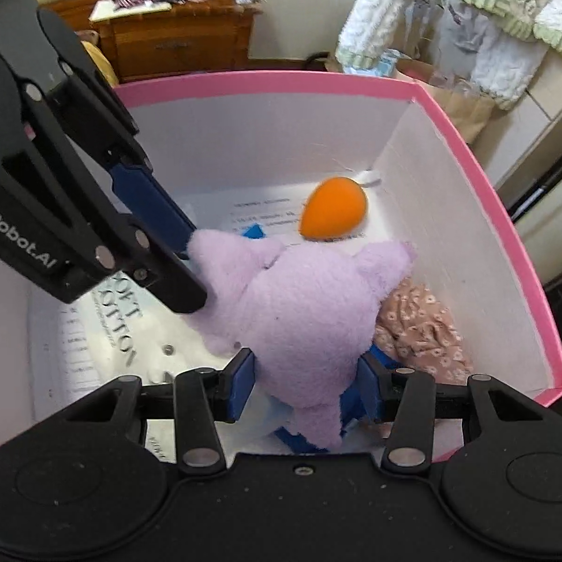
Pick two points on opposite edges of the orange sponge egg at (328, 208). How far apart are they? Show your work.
Physical span ≈ 4.1 cm
Endpoints: (307, 200), (362, 221)
Span in the image = √((362 - 307)² + (221 - 200)²) = 59 px
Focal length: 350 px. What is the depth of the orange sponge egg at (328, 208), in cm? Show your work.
Depth = focal length × physical span / span in the image = 350 × 4.1 / 59 = 24.3 cm
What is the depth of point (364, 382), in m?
0.124
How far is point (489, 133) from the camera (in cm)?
98.7
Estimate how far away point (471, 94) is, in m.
0.798
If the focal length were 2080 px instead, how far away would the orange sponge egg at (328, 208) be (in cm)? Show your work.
Depth = focal length × physical span / span in the image = 2080 × 4.1 / 59 = 144.5 cm
